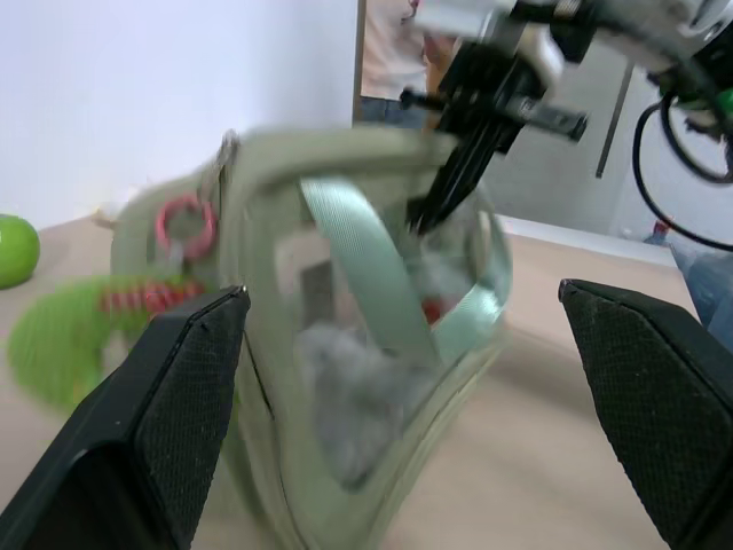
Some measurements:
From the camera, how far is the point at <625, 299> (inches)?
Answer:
3.2 inches
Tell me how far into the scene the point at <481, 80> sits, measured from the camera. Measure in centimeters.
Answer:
24.1 centimeters
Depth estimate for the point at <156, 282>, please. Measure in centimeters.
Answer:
17.0 centimeters
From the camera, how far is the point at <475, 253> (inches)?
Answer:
11.1 inches
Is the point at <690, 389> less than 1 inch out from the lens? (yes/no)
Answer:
No
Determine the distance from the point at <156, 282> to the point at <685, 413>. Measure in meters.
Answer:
0.165 meters
